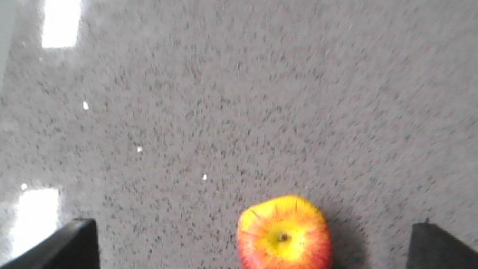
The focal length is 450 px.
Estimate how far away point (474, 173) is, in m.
0.368
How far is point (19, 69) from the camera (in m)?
0.421
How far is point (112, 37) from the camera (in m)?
0.431
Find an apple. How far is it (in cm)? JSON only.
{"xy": [285, 244], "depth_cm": 28.9}
